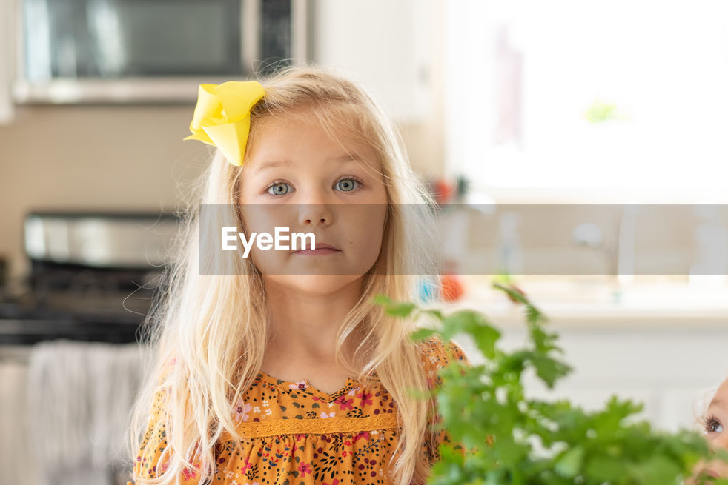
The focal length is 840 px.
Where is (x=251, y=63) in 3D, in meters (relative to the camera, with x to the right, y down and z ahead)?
(-0.33, -0.52, 2.45)

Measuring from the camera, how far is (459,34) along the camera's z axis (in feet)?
9.71

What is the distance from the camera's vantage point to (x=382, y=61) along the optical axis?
8.28 ft

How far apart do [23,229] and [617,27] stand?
7.20 ft

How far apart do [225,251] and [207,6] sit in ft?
5.39

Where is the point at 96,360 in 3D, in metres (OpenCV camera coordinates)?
(-0.70, 0.31, 2.21)

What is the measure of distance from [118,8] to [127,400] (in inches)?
44.4

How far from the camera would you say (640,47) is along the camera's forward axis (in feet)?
9.93

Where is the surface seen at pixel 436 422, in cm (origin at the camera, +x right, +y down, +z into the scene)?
(8, 20, 96)

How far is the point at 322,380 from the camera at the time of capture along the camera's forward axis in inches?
38.6

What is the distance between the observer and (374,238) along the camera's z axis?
0.95 meters

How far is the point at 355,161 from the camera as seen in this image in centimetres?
94

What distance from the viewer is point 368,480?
0.93 meters

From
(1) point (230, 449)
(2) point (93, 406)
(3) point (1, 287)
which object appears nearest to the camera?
(1) point (230, 449)

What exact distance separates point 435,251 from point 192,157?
5.74 feet

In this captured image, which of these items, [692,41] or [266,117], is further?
[692,41]

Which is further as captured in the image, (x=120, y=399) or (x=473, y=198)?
(x=473, y=198)

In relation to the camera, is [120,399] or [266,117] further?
[120,399]

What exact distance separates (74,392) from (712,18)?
8.08 feet

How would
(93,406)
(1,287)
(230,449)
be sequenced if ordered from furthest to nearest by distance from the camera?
(1,287), (93,406), (230,449)

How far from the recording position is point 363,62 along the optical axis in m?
2.52

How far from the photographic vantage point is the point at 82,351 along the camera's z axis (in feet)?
7.29

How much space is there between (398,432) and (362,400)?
2.1 inches
